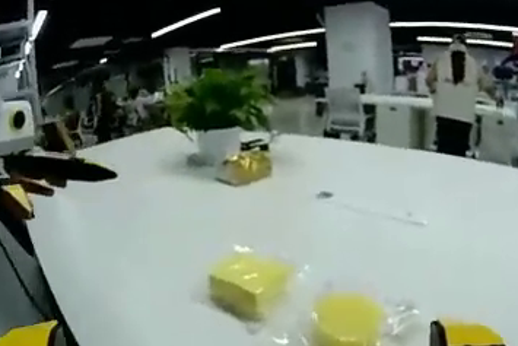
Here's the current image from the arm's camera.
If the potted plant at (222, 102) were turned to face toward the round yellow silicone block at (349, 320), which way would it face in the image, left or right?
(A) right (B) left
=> A
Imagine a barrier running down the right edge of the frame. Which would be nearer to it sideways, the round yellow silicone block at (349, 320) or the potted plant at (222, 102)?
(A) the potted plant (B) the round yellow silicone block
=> B
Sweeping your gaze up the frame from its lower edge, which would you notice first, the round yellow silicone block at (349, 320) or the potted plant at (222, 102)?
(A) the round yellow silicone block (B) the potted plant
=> A
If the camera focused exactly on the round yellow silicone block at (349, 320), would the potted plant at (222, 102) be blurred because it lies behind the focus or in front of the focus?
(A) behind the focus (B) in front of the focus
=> A
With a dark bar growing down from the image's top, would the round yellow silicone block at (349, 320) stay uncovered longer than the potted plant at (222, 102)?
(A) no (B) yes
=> B
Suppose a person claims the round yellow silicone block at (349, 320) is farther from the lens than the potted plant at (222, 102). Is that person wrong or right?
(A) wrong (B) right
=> A
